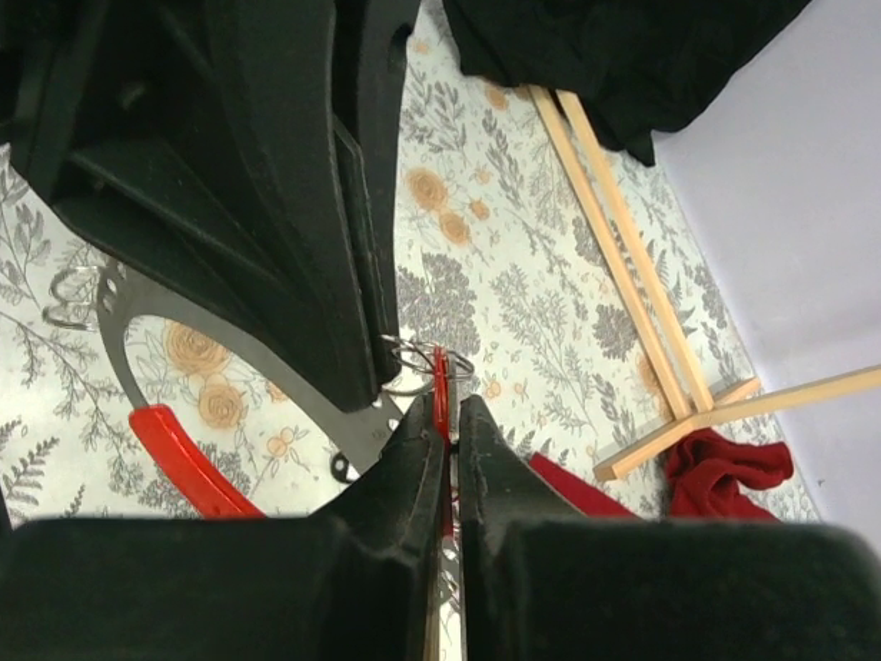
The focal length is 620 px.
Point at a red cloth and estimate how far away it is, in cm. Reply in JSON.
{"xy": [712, 465], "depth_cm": 53.1}
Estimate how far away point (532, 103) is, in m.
0.652
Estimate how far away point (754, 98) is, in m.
0.679
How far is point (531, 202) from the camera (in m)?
0.599
